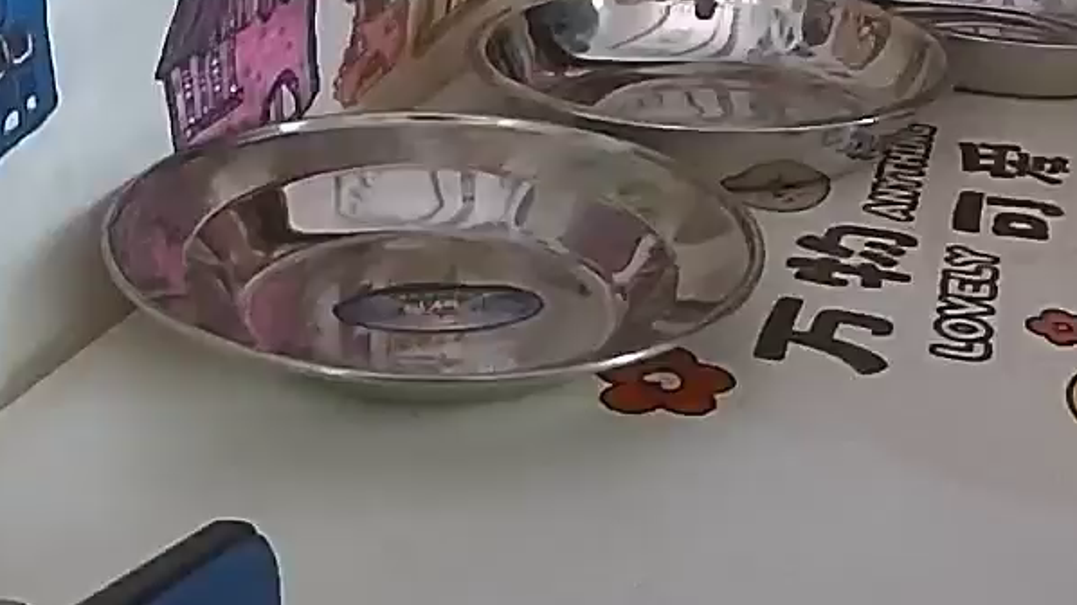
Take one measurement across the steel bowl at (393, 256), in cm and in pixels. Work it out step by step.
True size: about 15.5 cm
Edge pixels: (103, 255), (762, 255)
Size in pixels = 762 - 103 = 659 px
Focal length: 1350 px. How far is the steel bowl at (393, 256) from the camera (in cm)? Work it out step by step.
Distance from the camera = focal length * true size / size in pixels = 1350 * 15.5 / 659 = 31.8 cm
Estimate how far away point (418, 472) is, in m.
0.264
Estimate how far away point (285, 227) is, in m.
0.334
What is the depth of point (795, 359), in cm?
31.6
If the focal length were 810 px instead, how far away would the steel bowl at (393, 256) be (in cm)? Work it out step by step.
Distance from the camera = focal length * true size / size in pixels = 810 * 15.5 / 659 = 19.1 cm
